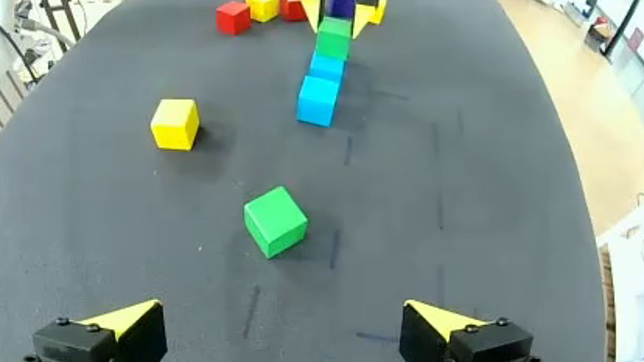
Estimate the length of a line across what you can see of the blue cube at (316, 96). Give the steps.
True size ~ 4.1 cm
Opposite edges: (311, 124), (321, 78)
Size in pixels = sqrt((321 - 311)**2 + (124 - 78)**2) = 47 px
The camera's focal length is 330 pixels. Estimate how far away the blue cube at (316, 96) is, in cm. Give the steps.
Depth = focal length * true size / size in pixels = 330 * 4.1 / 47 = 28.8 cm
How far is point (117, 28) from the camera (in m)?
0.367
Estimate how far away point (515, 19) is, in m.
2.238
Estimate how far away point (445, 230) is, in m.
0.241
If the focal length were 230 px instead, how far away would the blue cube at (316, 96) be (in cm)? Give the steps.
Depth = focal length * true size / size in pixels = 230 * 4.1 / 47 = 20.1 cm
